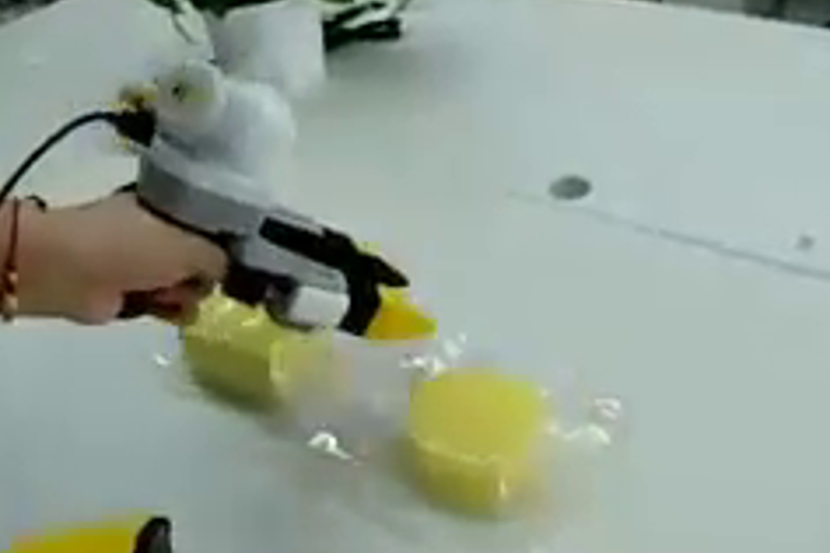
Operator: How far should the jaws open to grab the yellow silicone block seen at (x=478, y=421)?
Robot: 7.1 centimetres.
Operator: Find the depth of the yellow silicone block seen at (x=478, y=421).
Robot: 37.7 centimetres.
